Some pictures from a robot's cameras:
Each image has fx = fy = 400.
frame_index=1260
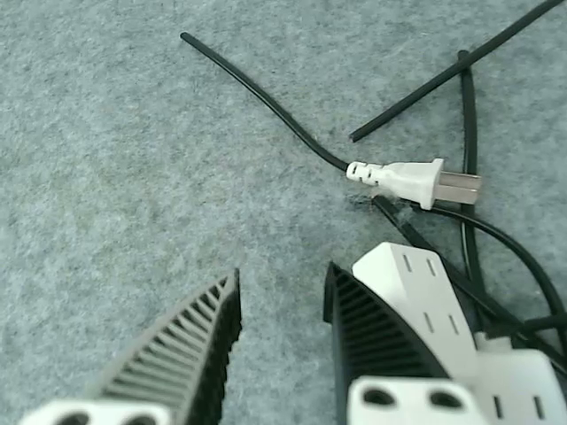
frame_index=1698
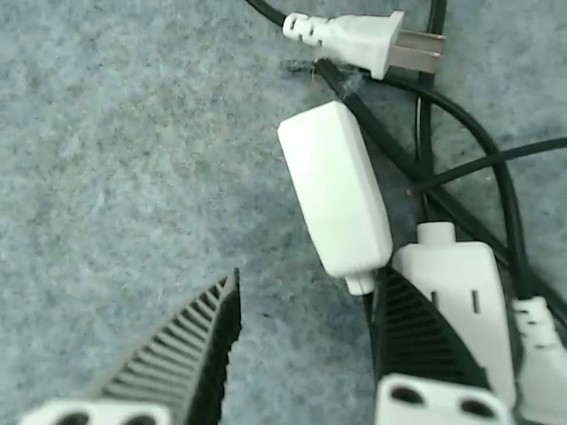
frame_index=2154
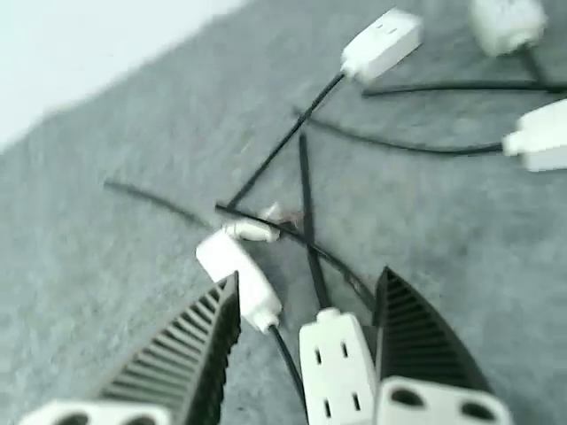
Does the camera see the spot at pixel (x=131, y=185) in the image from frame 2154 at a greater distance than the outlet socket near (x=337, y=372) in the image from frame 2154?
Yep.
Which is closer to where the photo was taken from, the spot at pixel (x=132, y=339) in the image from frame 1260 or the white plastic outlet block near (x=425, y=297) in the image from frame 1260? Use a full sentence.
Of the spot at pixel (x=132, y=339) in the image from frame 1260 and the white plastic outlet block near (x=425, y=297) in the image from frame 1260, nearest the camera position is the white plastic outlet block near (x=425, y=297) in the image from frame 1260.
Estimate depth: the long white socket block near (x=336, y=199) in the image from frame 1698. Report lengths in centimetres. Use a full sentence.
Measured from the camera, the long white socket block near (x=336, y=199) in the image from frame 1698 is 11.3cm away.
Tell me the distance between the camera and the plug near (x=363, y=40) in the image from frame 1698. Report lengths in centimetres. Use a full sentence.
The range from the camera to the plug near (x=363, y=40) in the image from frame 1698 is 12.6cm.
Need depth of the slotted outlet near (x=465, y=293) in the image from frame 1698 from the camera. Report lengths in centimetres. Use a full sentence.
The estimated depth of the slotted outlet near (x=465, y=293) in the image from frame 1698 from the camera is 12.0cm.
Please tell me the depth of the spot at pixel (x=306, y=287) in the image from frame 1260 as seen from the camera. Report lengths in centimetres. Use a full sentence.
The camera depth at the spot at pixel (x=306, y=287) in the image from frame 1260 is 17.3cm.
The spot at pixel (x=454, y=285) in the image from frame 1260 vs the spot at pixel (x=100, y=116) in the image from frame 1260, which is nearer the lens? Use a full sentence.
Of the two, the spot at pixel (x=454, y=285) in the image from frame 1260 and the spot at pixel (x=100, y=116) in the image from frame 1260, the one nearest the camera is the spot at pixel (x=454, y=285) in the image from frame 1260.
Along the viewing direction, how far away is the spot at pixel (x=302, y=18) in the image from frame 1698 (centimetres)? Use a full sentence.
The spot at pixel (x=302, y=18) in the image from frame 1698 is at a depth of 13.8cm.
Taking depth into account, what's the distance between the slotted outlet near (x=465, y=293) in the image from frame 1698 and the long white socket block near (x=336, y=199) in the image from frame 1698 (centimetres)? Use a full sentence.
The segment joining the slotted outlet near (x=465, y=293) in the image from frame 1698 and the long white socket block near (x=336, y=199) in the image from frame 1698 has a length of 4.9cm.
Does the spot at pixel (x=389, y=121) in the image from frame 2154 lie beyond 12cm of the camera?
Yep.
